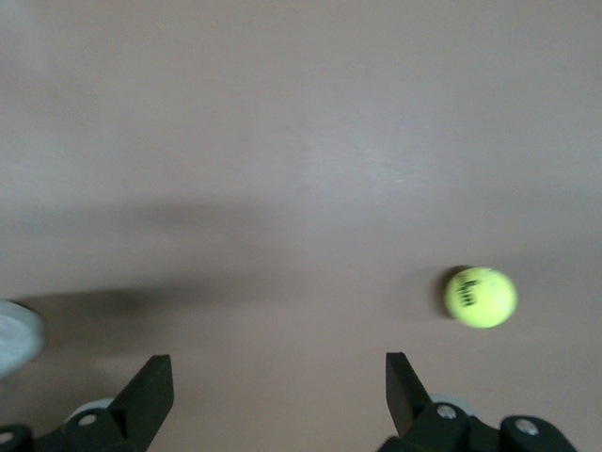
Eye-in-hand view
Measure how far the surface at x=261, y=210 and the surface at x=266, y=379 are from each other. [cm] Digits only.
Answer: 20.0
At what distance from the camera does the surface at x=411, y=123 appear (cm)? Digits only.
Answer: 41.6
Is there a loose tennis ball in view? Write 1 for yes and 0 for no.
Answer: 1
